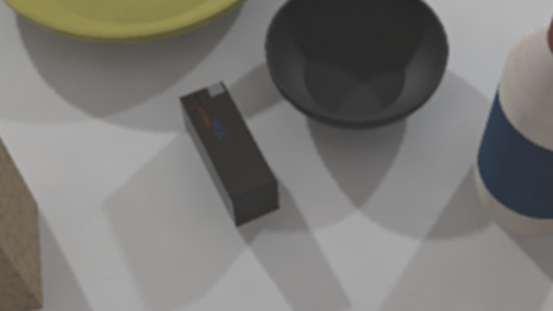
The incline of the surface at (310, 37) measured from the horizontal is 36°.
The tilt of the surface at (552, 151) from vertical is 0°.
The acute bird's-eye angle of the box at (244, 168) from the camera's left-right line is 65°.
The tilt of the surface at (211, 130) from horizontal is 0°.
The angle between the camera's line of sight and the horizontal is 59°.
